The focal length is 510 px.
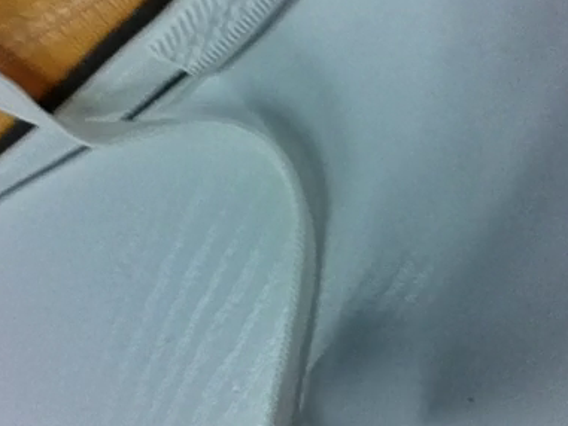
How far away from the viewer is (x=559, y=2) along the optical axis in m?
0.092

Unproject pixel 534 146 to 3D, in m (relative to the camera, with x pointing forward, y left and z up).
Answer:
(0.095, -0.051, 0.013)

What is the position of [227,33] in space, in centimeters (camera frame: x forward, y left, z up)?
(11.2, 1.3, 4.1)

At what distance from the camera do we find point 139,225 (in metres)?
0.127

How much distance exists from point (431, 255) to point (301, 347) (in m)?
0.036

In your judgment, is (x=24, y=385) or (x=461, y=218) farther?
(x=24, y=385)

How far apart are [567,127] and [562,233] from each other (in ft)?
0.072

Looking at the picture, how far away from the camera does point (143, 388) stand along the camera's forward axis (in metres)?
0.128

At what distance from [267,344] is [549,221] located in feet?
0.221

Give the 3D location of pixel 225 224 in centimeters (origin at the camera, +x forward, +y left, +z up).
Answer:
(11.8, 1.3, -0.3)

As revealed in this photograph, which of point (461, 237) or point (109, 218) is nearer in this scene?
point (461, 237)

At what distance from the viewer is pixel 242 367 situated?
0.387 ft

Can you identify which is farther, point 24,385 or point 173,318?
point 24,385

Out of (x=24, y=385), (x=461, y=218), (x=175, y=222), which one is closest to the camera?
(x=461, y=218)

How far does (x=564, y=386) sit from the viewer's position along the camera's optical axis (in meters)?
0.093

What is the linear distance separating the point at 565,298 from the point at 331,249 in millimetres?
51

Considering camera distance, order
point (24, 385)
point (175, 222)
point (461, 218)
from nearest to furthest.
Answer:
point (461, 218), point (175, 222), point (24, 385)

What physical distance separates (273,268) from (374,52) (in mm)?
53

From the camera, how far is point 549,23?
0.093 m

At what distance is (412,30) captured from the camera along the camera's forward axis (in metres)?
0.103

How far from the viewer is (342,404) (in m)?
0.110

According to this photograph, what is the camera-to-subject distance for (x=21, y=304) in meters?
0.143
